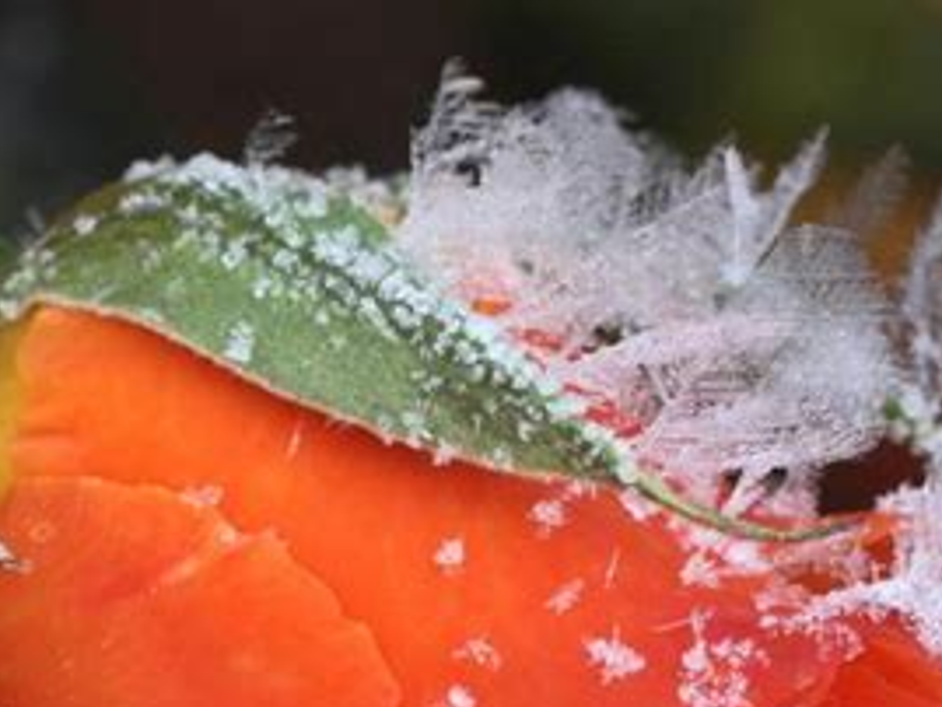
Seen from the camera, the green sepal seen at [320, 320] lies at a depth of 117 millimeters.
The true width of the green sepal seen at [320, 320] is 6 millimeters.
